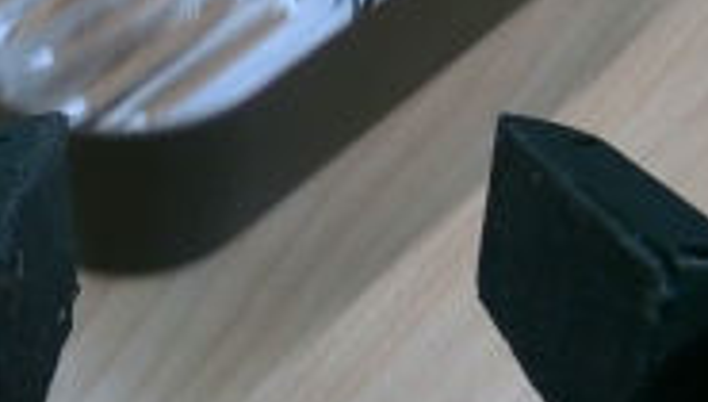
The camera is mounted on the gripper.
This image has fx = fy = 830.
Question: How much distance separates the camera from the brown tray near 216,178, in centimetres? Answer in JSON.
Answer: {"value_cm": 17.9}

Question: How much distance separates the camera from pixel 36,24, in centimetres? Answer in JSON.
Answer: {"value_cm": 17.5}

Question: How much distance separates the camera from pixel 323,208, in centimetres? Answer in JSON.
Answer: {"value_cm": 22.6}

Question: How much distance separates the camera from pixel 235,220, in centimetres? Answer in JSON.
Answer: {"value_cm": 20.5}

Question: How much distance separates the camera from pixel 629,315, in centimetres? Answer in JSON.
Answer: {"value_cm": 8.4}

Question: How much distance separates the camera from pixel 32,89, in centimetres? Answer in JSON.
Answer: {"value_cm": 16.6}

